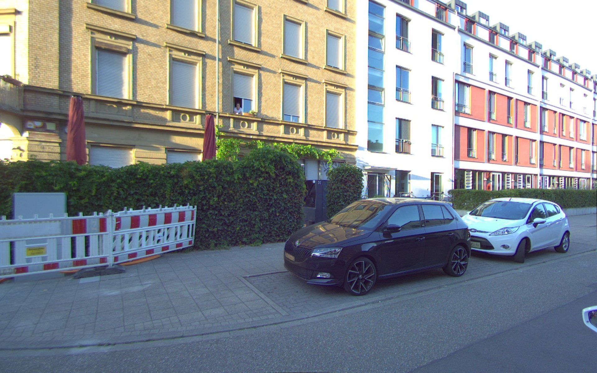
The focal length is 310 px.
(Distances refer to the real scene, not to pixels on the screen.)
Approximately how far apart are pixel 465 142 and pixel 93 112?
26641mm

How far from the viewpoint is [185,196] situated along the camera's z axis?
770 centimetres

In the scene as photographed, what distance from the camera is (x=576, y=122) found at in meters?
38.4

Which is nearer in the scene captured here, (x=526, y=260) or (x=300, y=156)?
(x=526, y=260)

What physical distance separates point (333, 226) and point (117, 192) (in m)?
5.07

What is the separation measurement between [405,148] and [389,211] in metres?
18.2

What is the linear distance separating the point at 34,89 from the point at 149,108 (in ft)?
12.8

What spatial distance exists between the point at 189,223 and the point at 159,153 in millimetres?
7425

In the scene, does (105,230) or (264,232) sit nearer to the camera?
(105,230)

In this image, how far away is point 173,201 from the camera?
7.13 m

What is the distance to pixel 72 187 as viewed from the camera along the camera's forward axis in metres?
6.53

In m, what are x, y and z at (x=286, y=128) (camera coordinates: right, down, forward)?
(-0.80, -3.24, 17.12)

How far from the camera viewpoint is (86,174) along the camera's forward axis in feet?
22.1

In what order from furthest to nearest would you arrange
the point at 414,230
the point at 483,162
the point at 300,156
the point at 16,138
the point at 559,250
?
the point at 483,162, the point at 300,156, the point at 16,138, the point at 559,250, the point at 414,230

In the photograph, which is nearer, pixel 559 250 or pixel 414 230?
pixel 414 230

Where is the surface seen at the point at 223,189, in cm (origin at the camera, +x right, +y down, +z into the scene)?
(-206, 1, 814)

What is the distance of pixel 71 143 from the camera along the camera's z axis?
30.4 ft

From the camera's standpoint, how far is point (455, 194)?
1779cm

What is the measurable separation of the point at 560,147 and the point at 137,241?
45.1 m

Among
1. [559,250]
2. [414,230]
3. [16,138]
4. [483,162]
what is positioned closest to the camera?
[414,230]

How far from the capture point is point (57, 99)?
1189 cm

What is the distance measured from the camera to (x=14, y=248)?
5024mm

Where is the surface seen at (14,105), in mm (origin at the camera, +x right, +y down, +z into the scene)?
(-10216, -2862, 10921)
